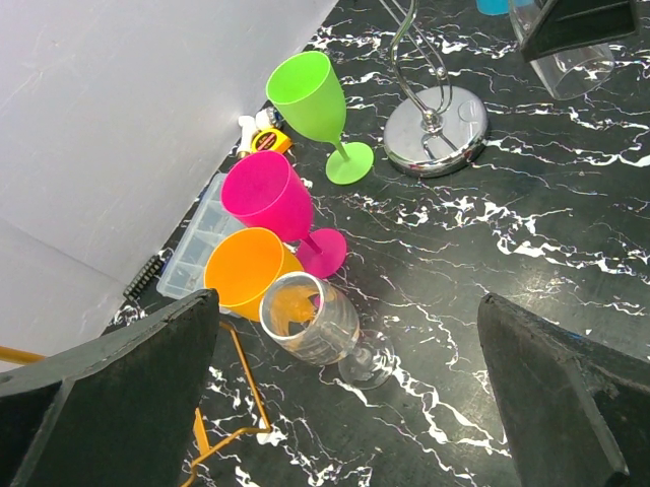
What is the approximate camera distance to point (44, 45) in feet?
1.77

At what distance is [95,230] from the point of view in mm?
649

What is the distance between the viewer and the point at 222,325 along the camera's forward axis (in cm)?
59.2

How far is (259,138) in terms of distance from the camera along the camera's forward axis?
0.73m

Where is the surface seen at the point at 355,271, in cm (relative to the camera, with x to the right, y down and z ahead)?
(4.0, 3.5, 55.6)

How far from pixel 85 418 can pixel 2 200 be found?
23.39 inches

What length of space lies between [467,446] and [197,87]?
24.68 inches

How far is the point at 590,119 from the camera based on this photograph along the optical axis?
0.52 m

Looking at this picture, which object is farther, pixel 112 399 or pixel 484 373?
pixel 484 373

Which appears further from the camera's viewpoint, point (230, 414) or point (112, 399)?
point (230, 414)

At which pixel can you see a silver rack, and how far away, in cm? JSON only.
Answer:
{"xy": [437, 130], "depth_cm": 57.9}

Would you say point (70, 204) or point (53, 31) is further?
point (70, 204)

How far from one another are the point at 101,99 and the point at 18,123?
10.2cm

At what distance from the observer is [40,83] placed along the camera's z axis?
54.6 cm

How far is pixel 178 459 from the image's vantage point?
0.12m

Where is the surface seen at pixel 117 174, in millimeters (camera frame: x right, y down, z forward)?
(-296, -100, 647)

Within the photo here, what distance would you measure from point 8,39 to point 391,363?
1.841 feet

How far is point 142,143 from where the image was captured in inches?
26.09
